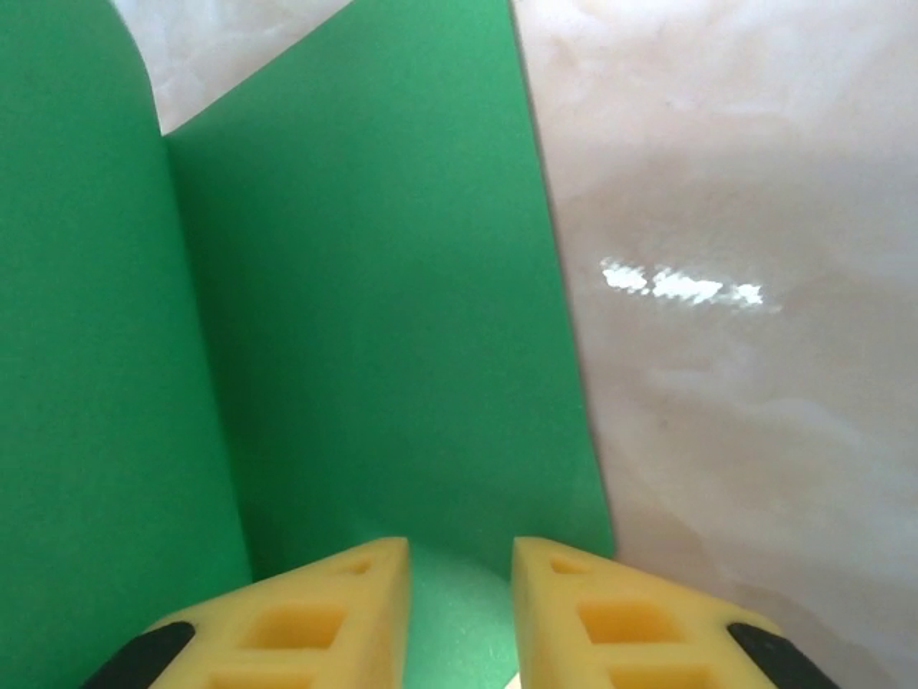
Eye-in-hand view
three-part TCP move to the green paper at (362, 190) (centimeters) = 2 to the left / 5 up / 4 forward
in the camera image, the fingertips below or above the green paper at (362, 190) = below
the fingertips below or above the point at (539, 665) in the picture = above
